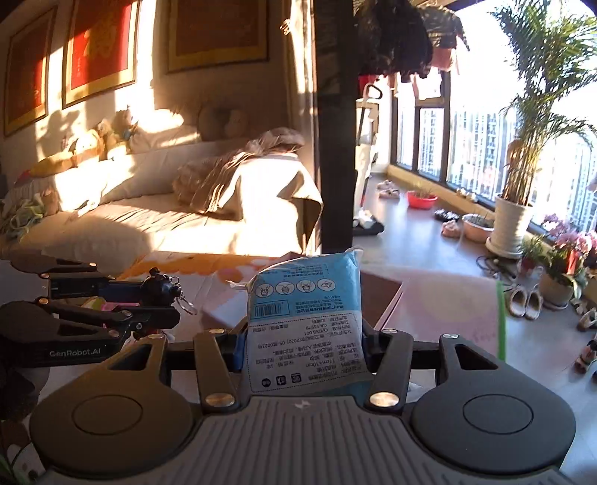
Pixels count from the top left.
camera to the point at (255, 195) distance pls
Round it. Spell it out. one hundred centimetres
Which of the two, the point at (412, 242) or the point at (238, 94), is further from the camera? the point at (412, 242)
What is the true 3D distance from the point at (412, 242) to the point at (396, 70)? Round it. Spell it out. one hundred thirty-five centimetres
